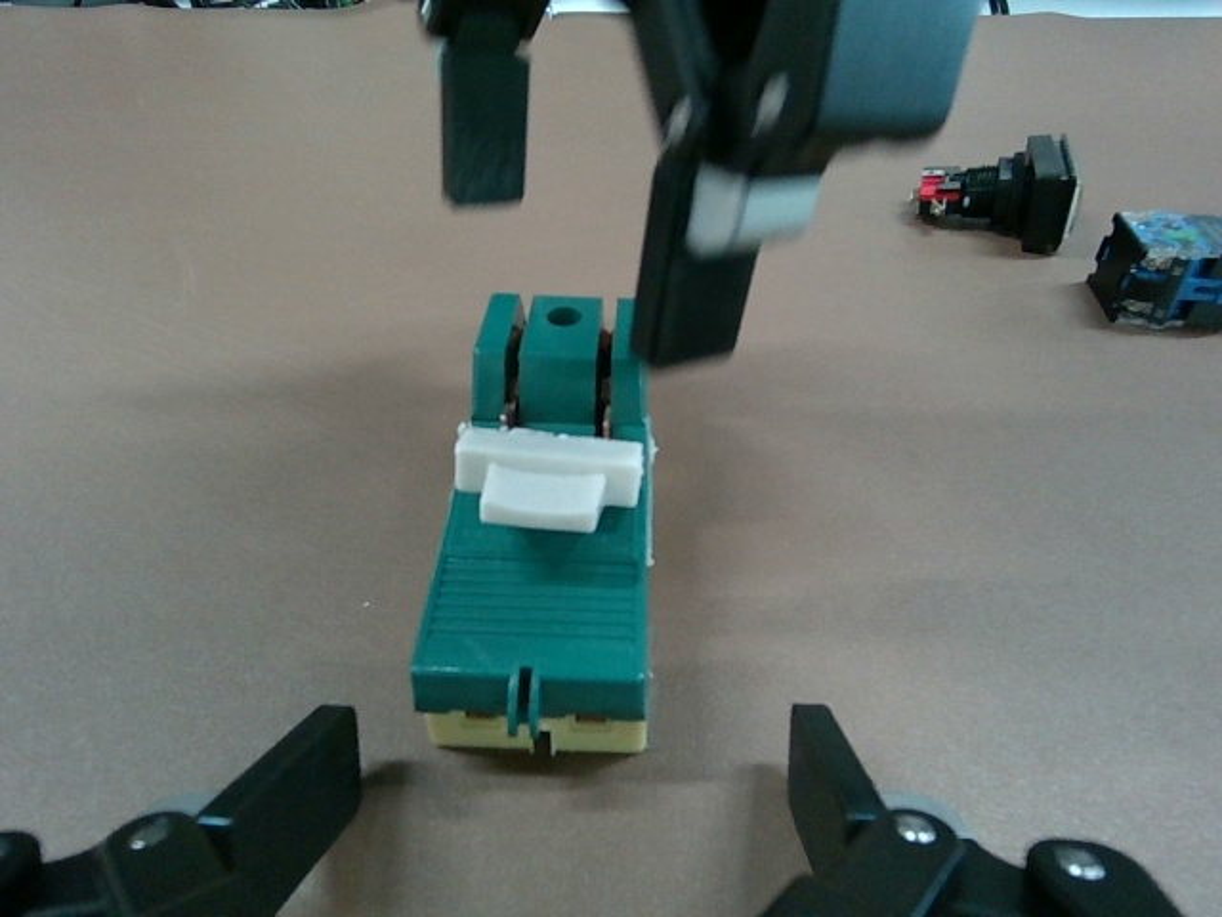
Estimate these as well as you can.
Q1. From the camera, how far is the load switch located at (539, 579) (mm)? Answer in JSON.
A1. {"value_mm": 147}

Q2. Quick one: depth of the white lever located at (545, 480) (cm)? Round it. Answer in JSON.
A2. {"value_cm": 15}

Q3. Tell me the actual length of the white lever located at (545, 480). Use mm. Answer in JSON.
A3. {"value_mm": 37}

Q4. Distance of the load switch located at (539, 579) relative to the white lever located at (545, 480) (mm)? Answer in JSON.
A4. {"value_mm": 20}

